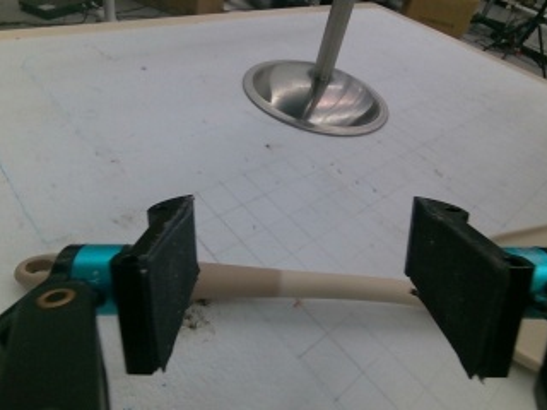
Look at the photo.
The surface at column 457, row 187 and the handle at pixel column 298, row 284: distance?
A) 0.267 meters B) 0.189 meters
B
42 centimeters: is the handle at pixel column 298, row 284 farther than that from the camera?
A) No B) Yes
A
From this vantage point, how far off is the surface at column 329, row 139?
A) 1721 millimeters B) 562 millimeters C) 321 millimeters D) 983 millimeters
C
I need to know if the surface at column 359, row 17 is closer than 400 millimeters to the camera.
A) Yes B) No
B
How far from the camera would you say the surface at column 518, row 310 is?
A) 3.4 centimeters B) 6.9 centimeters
B
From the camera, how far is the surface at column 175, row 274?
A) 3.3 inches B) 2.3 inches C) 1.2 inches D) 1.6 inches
A
